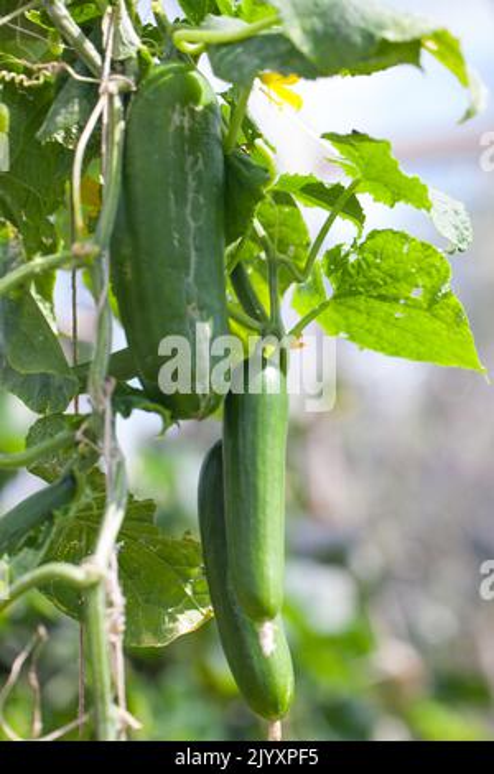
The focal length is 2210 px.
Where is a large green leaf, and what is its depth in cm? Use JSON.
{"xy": [394, 302], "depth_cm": 112.1}
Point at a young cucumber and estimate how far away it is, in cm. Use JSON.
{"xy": [172, 231], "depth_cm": 97.5}
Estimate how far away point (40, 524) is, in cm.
95.8
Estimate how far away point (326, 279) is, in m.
1.18
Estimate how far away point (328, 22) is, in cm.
92.6
